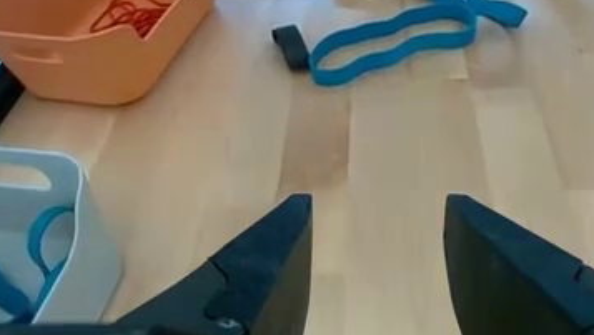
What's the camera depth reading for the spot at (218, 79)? 450 mm.
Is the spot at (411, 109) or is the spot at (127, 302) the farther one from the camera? The spot at (411, 109).
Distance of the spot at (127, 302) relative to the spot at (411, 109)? 230 mm.
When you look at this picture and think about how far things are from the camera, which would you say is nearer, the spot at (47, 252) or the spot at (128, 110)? The spot at (47, 252).
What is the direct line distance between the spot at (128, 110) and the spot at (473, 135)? 267 mm.
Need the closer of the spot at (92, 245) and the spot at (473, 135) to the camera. The spot at (92, 245).
